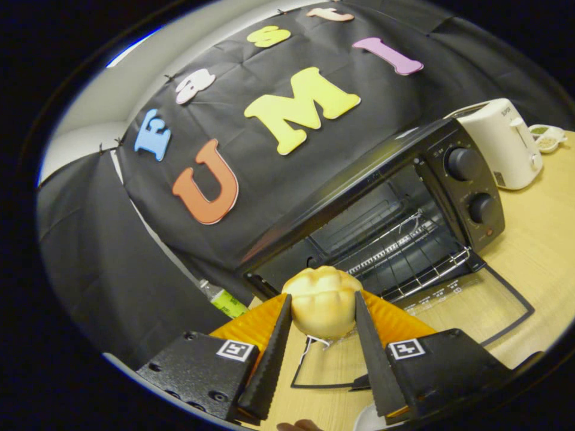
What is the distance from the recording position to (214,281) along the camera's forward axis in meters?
0.81

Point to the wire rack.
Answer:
[409, 257]

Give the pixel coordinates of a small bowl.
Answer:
[547, 139]

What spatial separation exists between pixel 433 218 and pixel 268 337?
288mm

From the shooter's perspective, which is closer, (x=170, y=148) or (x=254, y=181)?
(x=254, y=181)

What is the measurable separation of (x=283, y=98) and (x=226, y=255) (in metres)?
0.71

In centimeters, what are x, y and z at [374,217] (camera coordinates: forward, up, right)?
(37.7, -0.4, 17.7)

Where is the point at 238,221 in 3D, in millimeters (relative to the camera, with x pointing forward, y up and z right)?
(700, -25, -179)

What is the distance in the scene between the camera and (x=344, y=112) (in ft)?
1.73

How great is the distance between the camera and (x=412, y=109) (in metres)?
0.45

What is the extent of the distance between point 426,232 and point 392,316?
0.730 ft

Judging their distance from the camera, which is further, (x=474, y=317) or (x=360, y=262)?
(x=360, y=262)

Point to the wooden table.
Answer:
(559,239)

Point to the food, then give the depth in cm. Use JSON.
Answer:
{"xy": [322, 302], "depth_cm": 11.6}

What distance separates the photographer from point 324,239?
41.8 cm

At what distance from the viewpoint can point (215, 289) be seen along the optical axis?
456 millimetres

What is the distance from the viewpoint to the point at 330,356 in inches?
8.17

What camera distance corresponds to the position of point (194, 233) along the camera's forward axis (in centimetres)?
77.1

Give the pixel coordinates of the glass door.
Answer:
(463, 311)

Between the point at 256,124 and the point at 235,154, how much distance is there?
14.4cm

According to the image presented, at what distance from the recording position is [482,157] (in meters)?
0.11

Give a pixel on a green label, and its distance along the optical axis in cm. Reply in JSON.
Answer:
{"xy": [223, 299], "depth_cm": 44.8}

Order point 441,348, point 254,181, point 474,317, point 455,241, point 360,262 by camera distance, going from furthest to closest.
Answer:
point 254,181 > point 360,262 > point 455,241 > point 474,317 > point 441,348
